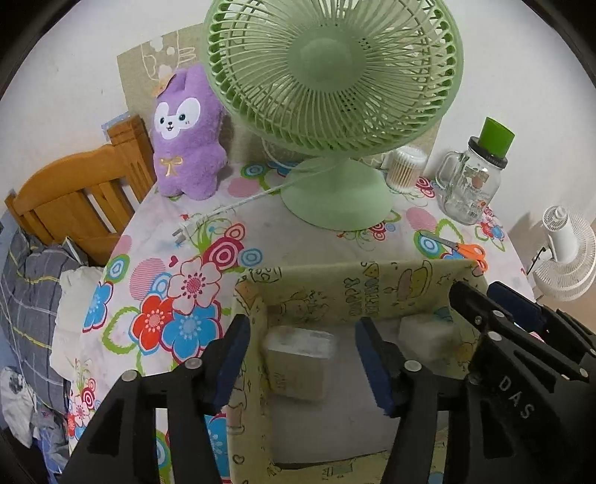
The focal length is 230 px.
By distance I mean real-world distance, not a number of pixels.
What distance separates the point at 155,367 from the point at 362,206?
1.080 feet

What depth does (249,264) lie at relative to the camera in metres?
0.267

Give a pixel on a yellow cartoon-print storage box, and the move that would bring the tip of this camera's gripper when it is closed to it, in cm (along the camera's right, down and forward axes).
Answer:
(358, 294), offset (4.4, -0.9, 3.8)

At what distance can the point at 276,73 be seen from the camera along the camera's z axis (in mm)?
124

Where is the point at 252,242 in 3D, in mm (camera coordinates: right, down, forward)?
(-61, -22, 287)

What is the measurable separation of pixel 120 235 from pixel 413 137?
0.729 meters

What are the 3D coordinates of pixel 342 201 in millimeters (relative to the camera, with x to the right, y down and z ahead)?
(58, -81, 307)

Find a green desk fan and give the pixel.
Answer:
[335, 93]

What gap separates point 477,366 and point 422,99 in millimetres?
178

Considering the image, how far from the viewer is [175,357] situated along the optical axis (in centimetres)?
19.6

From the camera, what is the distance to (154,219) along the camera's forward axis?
1.030ft

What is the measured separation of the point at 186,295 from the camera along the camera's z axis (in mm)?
240

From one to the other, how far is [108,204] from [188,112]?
383 mm

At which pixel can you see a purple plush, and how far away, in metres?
(186,138), 0.264 metres

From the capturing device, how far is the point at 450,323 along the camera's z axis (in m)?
0.177

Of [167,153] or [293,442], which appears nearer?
[293,442]

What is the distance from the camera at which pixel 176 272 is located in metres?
0.257

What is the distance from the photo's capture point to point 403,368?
7.1 centimetres

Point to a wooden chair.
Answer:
[75,194]

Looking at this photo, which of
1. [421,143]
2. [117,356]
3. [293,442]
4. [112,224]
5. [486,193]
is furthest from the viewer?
[112,224]

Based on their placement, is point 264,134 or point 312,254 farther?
point 312,254
